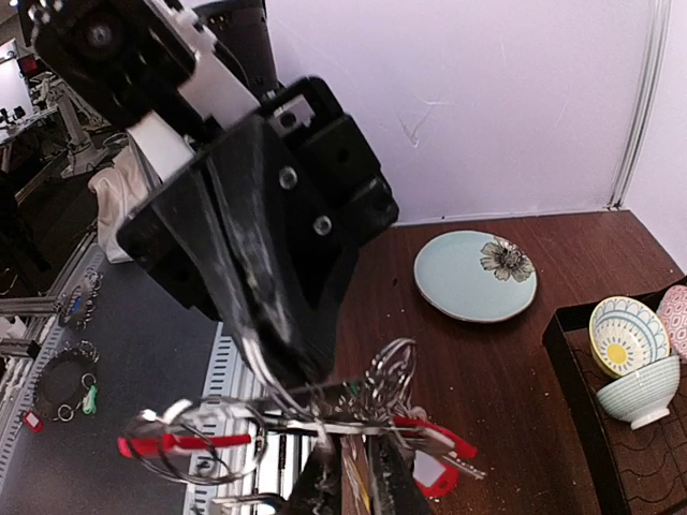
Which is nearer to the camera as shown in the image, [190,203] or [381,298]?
[190,203]

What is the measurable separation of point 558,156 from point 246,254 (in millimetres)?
766

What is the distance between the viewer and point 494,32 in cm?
50.8

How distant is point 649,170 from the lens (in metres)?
0.584

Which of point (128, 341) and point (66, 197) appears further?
point (66, 197)

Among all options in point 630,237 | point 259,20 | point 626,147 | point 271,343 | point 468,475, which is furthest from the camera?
point 626,147

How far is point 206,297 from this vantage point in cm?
14.5

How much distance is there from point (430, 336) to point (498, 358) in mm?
98

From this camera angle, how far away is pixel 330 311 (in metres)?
0.096

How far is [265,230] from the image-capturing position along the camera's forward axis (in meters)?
0.083

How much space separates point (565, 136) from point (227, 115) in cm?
72.3

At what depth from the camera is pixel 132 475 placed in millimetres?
337

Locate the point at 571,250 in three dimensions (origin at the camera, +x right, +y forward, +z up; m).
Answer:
(0.406, 0.578, 0.006)

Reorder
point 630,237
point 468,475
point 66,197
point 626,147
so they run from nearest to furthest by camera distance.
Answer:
point 468,475
point 630,237
point 626,147
point 66,197

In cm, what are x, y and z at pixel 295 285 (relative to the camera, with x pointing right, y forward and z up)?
(-1.2, 8.1, -0.7)

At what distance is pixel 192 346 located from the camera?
1.615 feet

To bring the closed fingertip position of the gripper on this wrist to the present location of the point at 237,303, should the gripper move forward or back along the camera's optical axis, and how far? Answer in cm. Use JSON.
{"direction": "back", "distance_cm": 1.8}

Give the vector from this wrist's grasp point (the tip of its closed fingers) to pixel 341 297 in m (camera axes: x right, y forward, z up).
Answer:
(-0.004, 0.017, 0.042)

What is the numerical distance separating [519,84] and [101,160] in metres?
1.255

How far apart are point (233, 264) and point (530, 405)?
43.3 cm

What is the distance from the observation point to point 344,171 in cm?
13.7

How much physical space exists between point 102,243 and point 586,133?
3.371 feet

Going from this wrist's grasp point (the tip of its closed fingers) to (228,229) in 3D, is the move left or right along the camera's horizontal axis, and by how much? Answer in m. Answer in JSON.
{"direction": "left", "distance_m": 0.031}

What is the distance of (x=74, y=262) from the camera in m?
0.674

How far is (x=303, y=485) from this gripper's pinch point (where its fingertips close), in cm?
2.9

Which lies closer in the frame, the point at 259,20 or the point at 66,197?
the point at 259,20

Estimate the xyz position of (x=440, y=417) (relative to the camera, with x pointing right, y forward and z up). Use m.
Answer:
(0.108, 0.390, -0.193)
